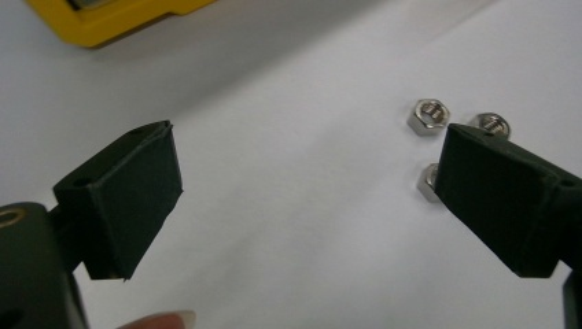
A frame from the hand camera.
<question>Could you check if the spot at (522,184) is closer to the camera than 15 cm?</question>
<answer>yep</answer>
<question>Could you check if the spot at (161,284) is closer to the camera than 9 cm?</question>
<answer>nope</answer>
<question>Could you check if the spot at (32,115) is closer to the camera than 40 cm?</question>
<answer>yep</answer>
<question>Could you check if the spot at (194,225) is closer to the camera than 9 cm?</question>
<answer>nope</answer>
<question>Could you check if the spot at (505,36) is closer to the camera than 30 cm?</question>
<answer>yep</answer>
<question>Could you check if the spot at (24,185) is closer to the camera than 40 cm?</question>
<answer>yep</answer>
